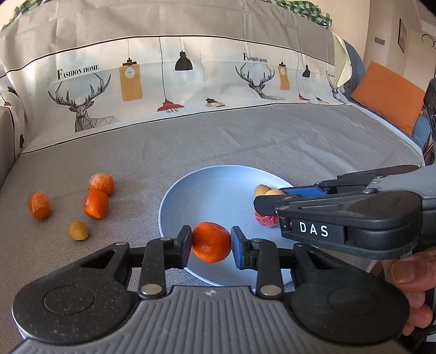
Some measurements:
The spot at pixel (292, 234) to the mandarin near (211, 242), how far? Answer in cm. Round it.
5 centimetres.
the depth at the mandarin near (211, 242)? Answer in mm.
136 millimetres.
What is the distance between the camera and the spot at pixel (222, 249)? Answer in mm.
136 millimetres.
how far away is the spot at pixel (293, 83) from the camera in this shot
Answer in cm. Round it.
78 centimetres.
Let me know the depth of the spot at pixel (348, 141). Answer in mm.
512 millimetres.
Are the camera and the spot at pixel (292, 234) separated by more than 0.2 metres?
No.
